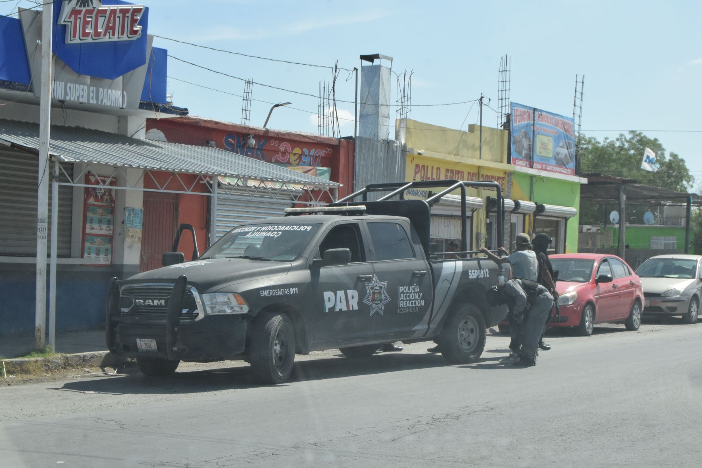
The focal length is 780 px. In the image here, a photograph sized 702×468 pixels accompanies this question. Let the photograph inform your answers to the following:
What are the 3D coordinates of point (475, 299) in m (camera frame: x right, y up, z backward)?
(1.73, -0.91, -10.84)

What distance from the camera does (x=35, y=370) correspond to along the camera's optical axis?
9.60m

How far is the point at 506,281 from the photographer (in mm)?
11078

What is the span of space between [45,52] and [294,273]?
15.5 feet

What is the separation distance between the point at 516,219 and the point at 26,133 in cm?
1738

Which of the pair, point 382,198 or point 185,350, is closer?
point 185,350

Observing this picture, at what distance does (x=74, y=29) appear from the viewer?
39.9ft

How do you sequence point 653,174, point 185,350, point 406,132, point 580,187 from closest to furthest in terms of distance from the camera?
point 185,350, point 406,132, point 580,187, point 653,174

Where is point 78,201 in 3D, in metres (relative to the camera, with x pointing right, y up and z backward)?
(-4.71, 0.56, -13.52)

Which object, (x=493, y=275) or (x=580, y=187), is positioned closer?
(x=493, y=275)

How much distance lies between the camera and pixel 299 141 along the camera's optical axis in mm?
17766

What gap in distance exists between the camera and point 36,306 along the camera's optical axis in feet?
34.2

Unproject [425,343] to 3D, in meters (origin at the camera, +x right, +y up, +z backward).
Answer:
(1.29, -1.90, -13.56)

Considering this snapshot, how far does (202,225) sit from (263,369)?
7.77 meters

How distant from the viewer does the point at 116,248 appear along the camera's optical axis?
1395cm

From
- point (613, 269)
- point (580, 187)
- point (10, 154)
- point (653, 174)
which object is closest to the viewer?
point (10, 154)

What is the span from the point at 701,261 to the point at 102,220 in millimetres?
14411

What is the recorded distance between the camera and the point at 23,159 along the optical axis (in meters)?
12.6

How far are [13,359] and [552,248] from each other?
71.3 feet

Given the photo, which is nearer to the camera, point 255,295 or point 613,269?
point 255,295

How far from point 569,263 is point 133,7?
962 centimetres

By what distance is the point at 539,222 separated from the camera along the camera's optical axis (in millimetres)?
27062

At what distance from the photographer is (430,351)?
37.0 ft
